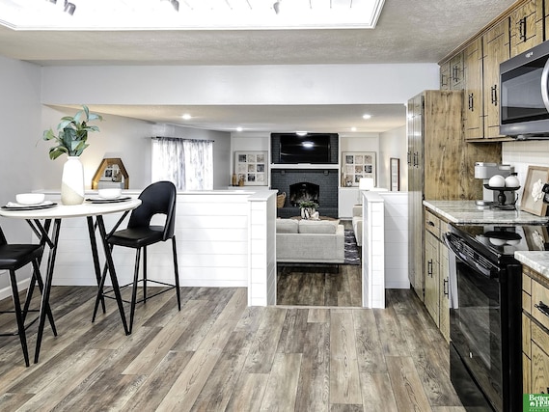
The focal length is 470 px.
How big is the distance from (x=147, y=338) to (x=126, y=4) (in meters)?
2.33

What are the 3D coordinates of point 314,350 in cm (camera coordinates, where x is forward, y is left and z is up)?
(305, -26, -95)

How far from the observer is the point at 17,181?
446 cm

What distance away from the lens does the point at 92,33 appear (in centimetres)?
345

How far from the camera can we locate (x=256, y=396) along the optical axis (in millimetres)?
2465

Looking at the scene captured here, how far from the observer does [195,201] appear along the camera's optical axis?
4.63 metres

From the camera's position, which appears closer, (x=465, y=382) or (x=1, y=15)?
(x=465, y=382)

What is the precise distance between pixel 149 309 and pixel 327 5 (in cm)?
280

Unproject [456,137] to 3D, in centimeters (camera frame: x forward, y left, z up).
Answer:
(384, -151, 57)

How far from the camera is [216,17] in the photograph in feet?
10.8

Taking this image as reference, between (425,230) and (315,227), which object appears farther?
(315,227)

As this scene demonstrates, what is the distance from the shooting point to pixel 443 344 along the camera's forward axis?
10.2ft

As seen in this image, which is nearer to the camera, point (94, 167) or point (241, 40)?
point (241, 40)

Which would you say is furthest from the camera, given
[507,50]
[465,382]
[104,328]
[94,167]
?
[94,167]

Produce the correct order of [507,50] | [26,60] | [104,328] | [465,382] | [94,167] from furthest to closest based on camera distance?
[94,167] → [26,60] → [104,328] → [507,50] → [465,382]

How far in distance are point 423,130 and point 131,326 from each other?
2777 millimetres

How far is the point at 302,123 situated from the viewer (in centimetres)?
814

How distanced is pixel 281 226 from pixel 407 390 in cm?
354

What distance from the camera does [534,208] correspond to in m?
2.96

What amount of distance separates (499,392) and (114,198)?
2.88m

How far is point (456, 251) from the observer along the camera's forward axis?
243 centimetres

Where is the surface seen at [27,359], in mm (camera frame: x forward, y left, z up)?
(2849, 1494, -929)

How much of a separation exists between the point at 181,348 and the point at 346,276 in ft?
10.2
